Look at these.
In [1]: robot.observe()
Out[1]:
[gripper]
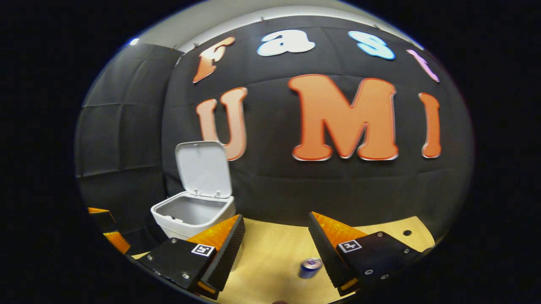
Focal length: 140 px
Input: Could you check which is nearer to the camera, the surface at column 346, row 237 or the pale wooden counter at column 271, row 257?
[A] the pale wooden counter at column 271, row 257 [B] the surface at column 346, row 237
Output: B
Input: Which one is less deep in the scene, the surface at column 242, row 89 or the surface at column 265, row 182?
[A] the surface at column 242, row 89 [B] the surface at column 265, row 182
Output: A
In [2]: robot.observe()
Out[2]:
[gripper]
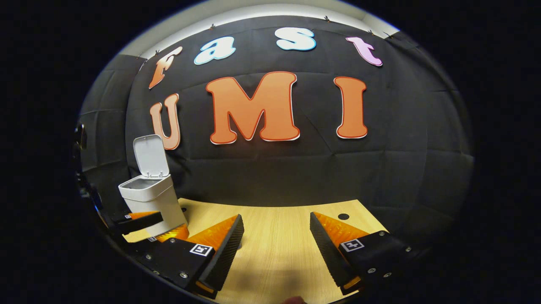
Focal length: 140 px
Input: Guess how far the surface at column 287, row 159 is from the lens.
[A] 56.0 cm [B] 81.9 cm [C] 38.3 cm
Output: A
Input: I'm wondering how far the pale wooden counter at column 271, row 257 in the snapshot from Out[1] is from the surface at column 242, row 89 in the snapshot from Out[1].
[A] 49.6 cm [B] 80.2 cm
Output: B
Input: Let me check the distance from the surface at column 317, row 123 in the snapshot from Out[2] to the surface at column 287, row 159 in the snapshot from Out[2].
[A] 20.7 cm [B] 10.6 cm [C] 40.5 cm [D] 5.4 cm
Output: A
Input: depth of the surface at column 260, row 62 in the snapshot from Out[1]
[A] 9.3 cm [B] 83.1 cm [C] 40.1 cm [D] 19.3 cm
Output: C
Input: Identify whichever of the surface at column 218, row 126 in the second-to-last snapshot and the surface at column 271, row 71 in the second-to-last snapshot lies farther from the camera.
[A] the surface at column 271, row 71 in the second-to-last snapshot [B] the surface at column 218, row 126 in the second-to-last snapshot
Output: B
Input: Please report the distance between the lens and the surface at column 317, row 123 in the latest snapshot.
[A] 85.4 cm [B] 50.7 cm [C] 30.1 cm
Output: B
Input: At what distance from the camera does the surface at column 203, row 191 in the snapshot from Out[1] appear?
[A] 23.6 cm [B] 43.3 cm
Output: B
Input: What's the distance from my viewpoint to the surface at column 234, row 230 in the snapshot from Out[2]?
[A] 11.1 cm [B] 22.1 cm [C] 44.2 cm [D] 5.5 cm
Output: A
